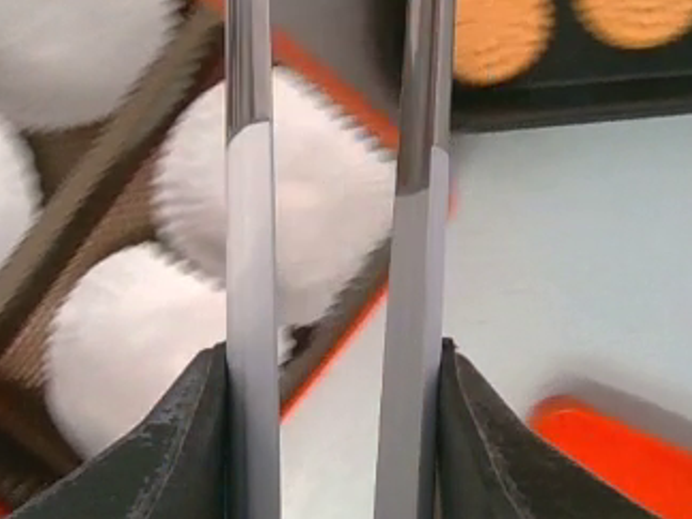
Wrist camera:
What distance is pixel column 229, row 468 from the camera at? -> approx. 0.122 m
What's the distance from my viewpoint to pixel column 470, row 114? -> approx. 0.345 m
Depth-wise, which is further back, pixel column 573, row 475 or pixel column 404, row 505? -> pixel column 404, row 505
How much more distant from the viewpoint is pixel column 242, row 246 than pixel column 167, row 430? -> approx. 0.027 m
